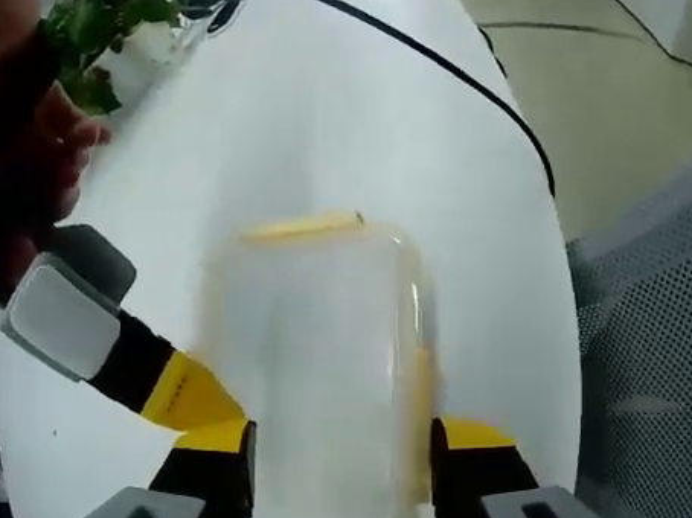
(1) If I'm looking through this camera, how far away is pixel [297, 402] in millimetres? Just the number.
Solution: 195
(2) Which is closer: pixel [422, 290], the yellow latch near [297, 226]?
Solution: pixel [422, 290]
(3) What is the distance between the yellow latch near [297, 226] and the white table near [334, 116], measured point to point in millimetres? Just the number.
Solution: 109
(4) From pixel [205, 325], how far is pixel [400, 439] in millimetres? Just the number.
Solution: 170
(5) what is distance of pixel [279, 320] to the camera
Measure in millimetres. Just the number.
Solution: 219
(6) Distance from pixel [422, 290] to pixel [279, 320] in millimetres? Just the number.
Solution: 99
